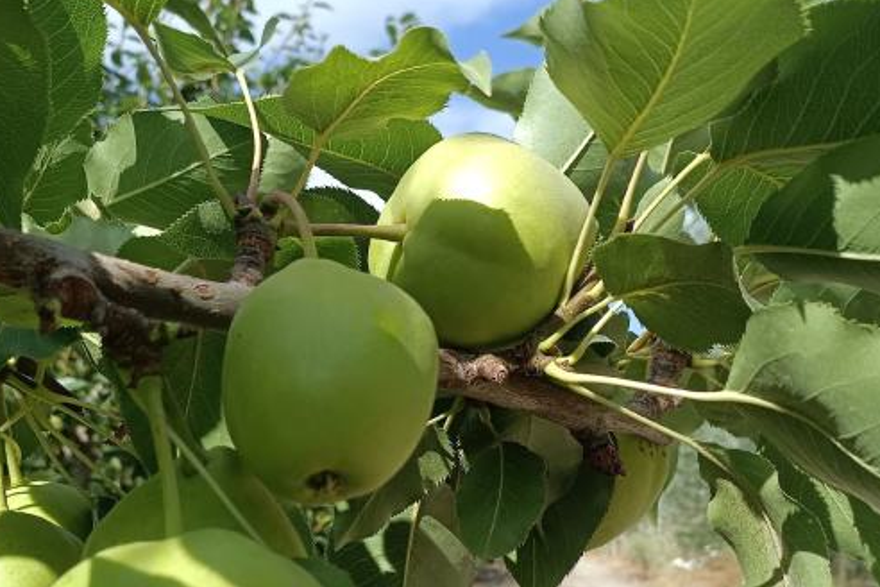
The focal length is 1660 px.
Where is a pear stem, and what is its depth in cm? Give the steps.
Position in the image: (161, 451)
Edge pixels: (149, 376), (176, 534)
Apparent size = sqrt((176 - 149)^2 + (534 - 376)^2) = 160 px
Actual size ≈ 3.8 cm
Depth = focal length * actual size / apparent size = 1660 * 3.8 / 160 = 39.4 cm
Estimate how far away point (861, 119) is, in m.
0.448
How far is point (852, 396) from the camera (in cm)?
40.3
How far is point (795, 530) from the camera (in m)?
0.519
